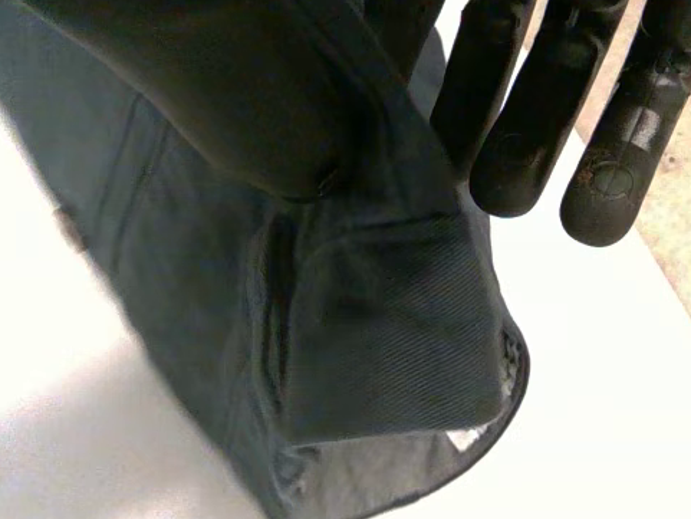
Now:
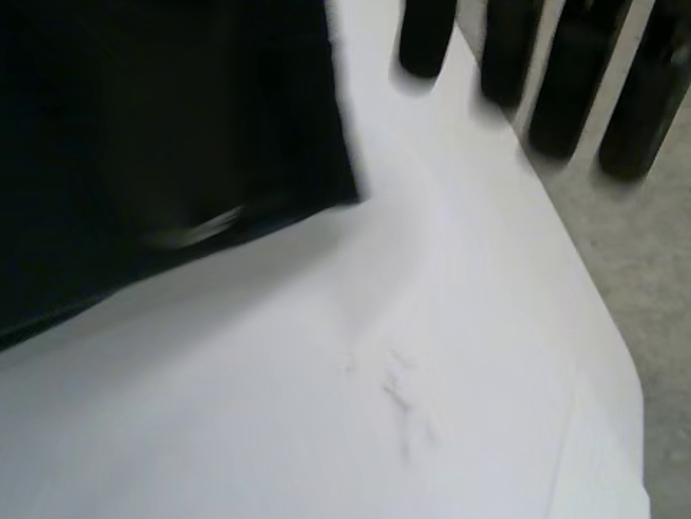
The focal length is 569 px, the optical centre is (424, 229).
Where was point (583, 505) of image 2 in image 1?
out of view
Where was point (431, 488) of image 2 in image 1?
out of view
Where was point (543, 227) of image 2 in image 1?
out of view
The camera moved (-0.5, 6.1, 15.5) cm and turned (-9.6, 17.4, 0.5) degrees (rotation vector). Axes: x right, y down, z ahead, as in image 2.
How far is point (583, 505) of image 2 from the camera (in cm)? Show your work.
Same point in image 1: out of view, so can't triangulate
Estimated depth ≈ 33.9 cm
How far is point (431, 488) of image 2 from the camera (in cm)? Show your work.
Same point in image 1: out of view, so can't triangulate
Estimated depth ≈ 22.4 cm
